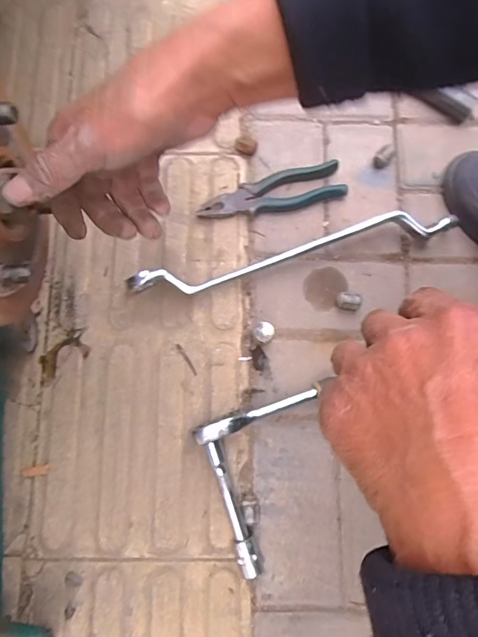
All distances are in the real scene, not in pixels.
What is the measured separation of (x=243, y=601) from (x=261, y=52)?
51.2cm

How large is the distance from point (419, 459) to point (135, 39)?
0.697 metres

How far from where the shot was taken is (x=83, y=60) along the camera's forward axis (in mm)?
627

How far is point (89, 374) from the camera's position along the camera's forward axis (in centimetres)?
53.0

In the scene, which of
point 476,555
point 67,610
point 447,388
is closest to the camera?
point 476,555

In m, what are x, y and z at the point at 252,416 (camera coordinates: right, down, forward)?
(0.015, 0.109, 0.485)

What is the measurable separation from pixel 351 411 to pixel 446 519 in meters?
0.056

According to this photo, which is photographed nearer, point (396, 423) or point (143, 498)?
point (396, 423)

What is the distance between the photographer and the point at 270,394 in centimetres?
52.3

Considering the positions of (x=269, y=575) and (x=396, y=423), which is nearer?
(x=396, y=423)

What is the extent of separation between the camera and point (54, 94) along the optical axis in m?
0.619

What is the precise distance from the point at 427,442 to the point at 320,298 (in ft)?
1.371

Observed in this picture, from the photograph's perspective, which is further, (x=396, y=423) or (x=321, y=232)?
(x=321, y=232)

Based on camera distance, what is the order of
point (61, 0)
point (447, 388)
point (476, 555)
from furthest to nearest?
point (61, 0) > point (447, 388) > point (476, 555)

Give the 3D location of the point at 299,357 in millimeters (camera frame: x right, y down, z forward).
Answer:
(74, 47, 537)

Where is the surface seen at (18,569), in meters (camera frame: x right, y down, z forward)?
(-0.244, 0.278, 0.485)

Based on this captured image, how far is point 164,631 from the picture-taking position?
468 millimetres

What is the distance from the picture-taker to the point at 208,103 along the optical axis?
0.798 feet

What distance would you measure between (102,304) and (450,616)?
1.644ft

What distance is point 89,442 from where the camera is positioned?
512 millimetres

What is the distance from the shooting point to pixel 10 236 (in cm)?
27.8

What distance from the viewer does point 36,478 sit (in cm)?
50.4

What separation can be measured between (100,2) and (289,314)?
0.546 metres
